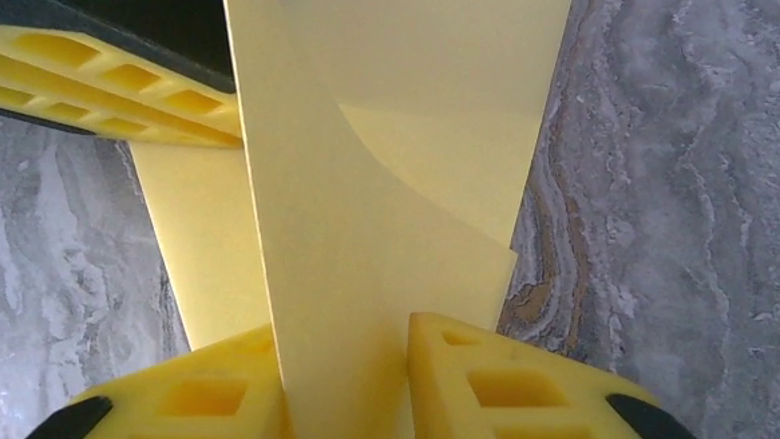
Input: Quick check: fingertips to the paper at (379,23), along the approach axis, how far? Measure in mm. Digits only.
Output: 44
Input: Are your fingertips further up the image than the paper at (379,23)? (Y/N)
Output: N
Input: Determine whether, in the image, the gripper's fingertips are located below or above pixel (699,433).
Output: above
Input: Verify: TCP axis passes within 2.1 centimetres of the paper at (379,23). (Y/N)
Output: N
